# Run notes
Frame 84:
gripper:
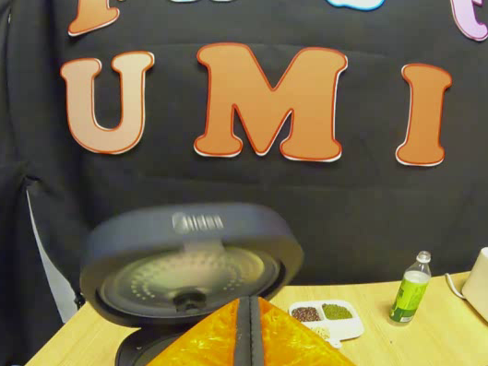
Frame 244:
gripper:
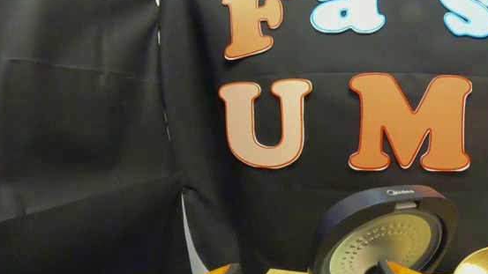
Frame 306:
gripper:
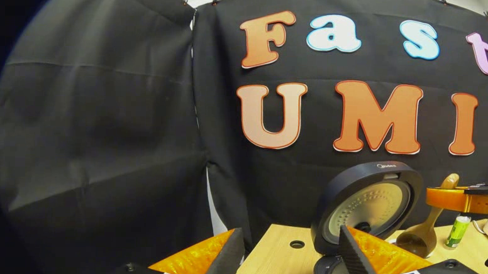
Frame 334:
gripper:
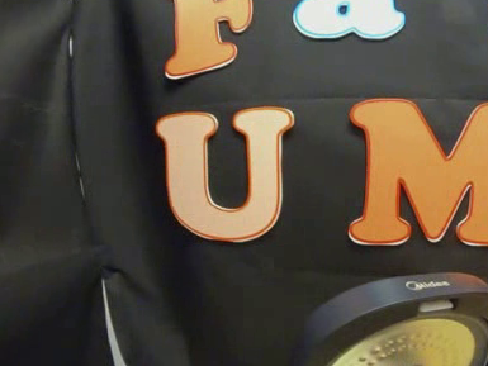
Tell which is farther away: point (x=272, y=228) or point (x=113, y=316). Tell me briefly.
Probably point (x=113, y=316).
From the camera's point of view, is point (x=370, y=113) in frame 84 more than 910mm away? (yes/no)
No
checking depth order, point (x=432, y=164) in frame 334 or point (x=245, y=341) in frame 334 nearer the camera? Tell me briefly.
That's point (x=432, y=164) in frame 334.
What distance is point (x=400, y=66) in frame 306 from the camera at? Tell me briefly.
The camera is 561mm from point (x=400, y=66) in frame 306.
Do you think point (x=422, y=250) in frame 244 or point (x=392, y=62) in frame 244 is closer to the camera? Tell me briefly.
The closer one is point (x=422, y=250) in frame 244.
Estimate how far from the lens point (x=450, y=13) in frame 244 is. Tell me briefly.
600mm.
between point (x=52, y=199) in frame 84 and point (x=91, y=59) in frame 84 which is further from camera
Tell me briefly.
Point (x=52, y=199) in frame 84, by depth.
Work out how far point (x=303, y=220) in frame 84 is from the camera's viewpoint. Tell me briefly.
That's 729mm.
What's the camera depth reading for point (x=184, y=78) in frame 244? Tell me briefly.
It's roughly 996mm from the lens.
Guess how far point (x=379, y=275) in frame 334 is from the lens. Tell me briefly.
Approximately 720mm.
